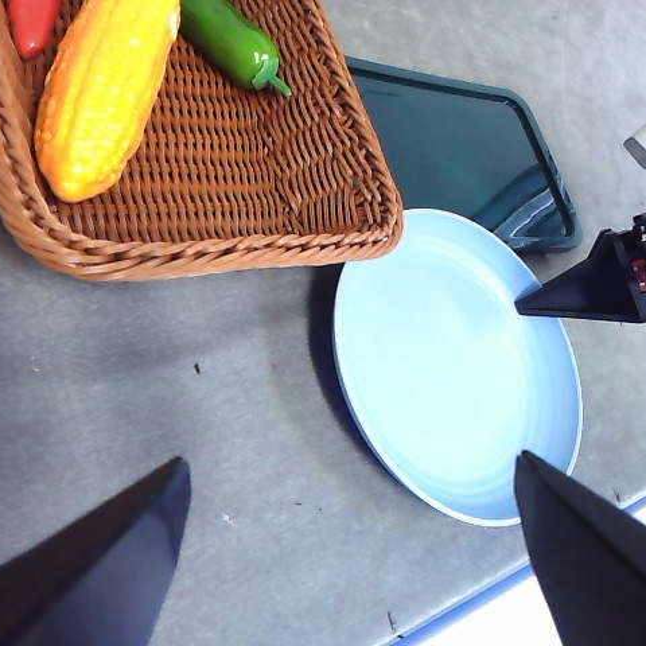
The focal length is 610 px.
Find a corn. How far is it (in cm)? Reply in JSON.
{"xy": [101, 88], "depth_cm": 27.0}
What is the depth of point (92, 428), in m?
0.264
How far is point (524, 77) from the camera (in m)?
0.616
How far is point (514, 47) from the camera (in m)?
0.630
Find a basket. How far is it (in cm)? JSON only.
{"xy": [263, 176], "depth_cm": 35.9}
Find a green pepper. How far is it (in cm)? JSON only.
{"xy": [236, 43], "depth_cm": 34.5}
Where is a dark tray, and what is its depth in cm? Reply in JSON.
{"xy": [452, 148], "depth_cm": 49.5}
